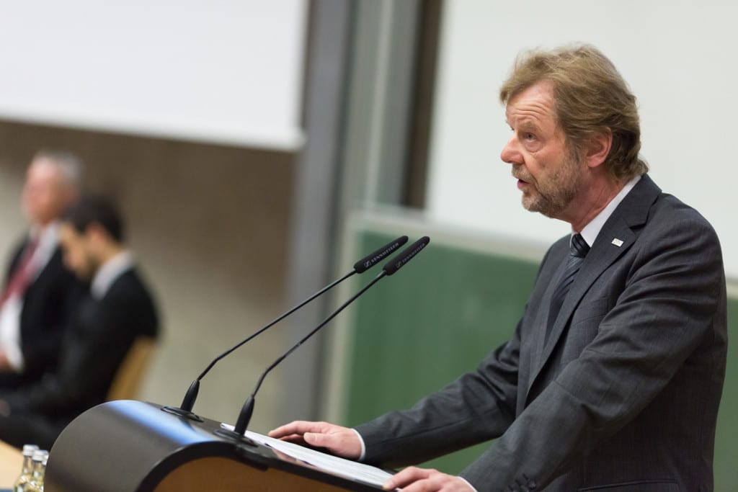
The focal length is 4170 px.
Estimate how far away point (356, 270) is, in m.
6.038
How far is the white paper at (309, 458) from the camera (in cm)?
597.2
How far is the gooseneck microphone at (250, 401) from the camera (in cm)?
601.9
